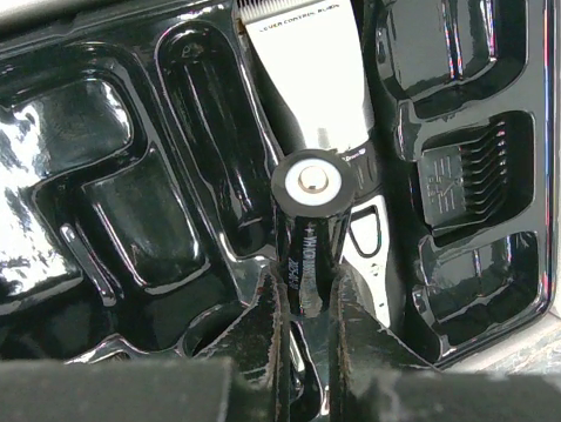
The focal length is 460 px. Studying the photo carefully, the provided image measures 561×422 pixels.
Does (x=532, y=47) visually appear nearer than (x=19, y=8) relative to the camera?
No

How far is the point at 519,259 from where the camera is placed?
0.747 feet

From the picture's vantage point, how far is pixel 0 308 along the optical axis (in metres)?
0.192

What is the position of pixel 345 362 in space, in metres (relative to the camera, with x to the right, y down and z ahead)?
(0.011, 0.026, 0.078)

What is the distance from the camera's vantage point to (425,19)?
16.1 cm

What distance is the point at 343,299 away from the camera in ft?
0.378

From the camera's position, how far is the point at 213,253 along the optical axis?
0.197 metres

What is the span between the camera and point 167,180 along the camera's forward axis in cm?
18.7

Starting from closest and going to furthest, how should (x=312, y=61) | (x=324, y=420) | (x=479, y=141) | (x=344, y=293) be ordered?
(x=344, y=293), (x=312, y=61), (x=479, y=141), (x=324, y=420)

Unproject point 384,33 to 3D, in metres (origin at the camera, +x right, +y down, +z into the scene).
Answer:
(0.036, -0.062, 0.159)

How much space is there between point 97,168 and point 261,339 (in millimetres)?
121

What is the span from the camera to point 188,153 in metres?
0.152

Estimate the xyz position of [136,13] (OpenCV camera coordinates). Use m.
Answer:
(-0.040, -0.055, 0.133)

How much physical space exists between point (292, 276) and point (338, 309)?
0.068 feet

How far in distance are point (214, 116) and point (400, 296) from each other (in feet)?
0.403

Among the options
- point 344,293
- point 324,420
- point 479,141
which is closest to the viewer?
point 344,293

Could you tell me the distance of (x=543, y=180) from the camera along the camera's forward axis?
0.641 ft

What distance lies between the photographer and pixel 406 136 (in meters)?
0.173

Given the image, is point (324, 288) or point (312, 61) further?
point (312, 61)

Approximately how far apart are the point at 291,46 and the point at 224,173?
49mm

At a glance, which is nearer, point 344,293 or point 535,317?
point 344,293

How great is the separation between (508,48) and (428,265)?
0.094m

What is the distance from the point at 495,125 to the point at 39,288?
0.199m
